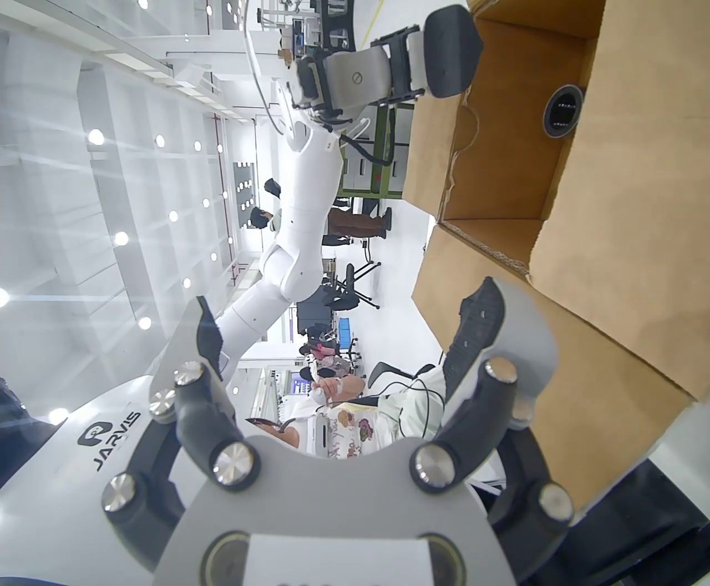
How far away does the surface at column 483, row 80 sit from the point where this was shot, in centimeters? 29 centimeters
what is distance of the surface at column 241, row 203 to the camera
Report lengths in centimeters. 655 centimeters
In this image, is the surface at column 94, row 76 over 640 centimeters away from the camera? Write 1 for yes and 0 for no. 0
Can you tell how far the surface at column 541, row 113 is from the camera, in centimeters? 32 centimeters
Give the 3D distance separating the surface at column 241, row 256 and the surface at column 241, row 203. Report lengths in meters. 1.33 meters
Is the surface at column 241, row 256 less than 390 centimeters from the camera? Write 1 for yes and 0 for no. 0
